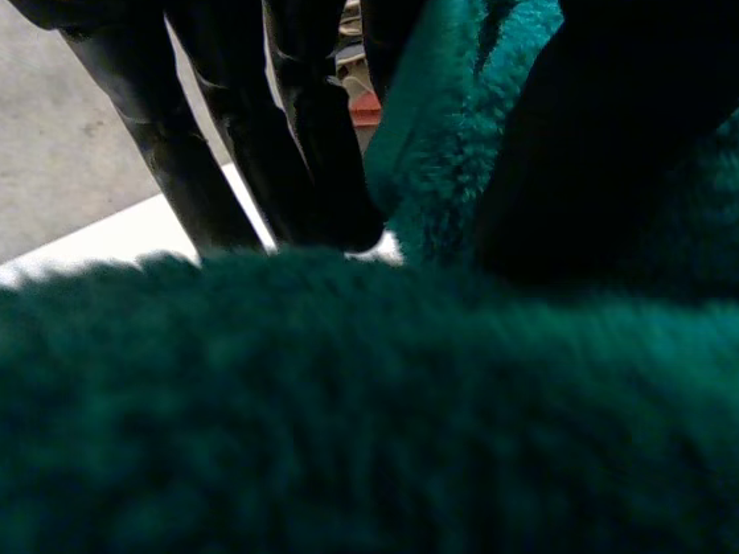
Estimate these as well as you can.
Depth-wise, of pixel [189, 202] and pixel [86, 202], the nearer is pixel [189, 202].
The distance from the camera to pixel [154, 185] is 29in.
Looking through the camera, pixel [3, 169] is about 22in away.
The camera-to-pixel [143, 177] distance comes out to 28in.
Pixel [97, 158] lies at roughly 26in from the camera.
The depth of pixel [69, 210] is 25in.
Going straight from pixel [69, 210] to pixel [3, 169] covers 3in.
